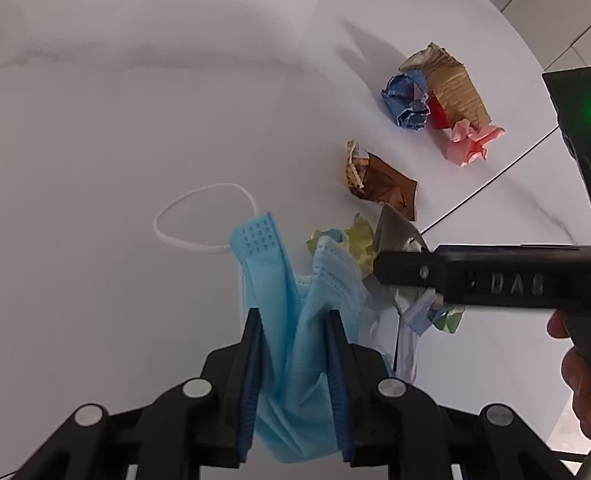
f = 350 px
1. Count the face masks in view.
One face mask
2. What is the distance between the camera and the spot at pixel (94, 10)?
9.6 in
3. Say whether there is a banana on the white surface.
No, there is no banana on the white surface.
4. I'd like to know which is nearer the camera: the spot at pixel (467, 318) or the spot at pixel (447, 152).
the spot at pixel (467, 318)
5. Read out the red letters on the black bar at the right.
The letters on the black bar are pale grey rather than red, and they read UMI.
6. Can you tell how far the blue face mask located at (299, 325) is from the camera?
4.6 in
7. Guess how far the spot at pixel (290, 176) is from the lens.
9.5 in
